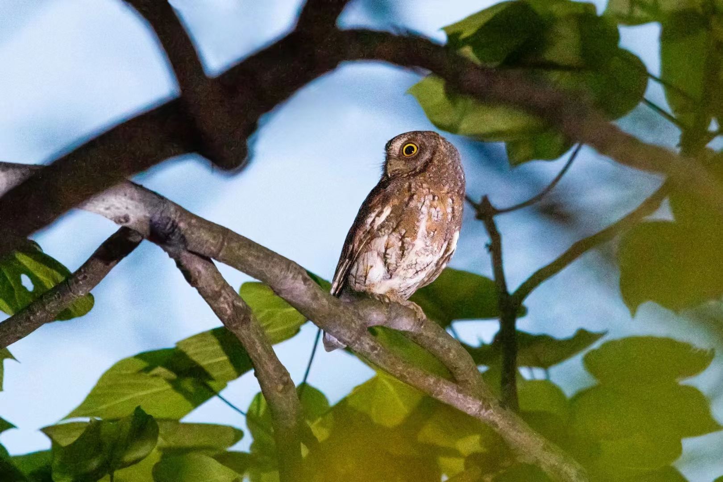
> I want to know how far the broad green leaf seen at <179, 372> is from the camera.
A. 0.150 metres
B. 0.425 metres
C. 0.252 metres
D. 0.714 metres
D. 0.714 metres
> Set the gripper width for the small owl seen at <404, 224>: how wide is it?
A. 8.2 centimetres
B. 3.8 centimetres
A. 8.2 centimetres
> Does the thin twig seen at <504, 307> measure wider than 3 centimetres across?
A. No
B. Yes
A. No
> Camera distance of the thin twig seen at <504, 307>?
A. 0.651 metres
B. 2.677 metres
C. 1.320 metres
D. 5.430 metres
A. 0.651 metres
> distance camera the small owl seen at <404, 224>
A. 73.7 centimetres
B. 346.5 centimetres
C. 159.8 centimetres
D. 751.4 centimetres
A. 73.7 centimetres
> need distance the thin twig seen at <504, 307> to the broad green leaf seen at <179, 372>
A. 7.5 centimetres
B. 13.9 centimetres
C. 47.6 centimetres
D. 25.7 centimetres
D. 25.7 centimetres
